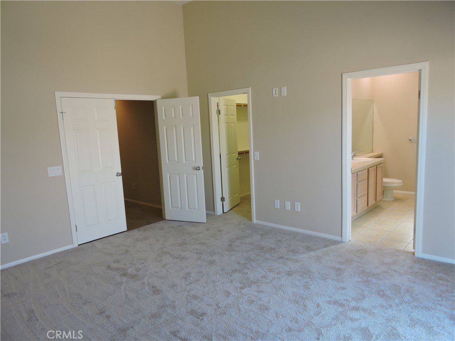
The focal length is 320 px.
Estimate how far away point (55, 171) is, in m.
4.118
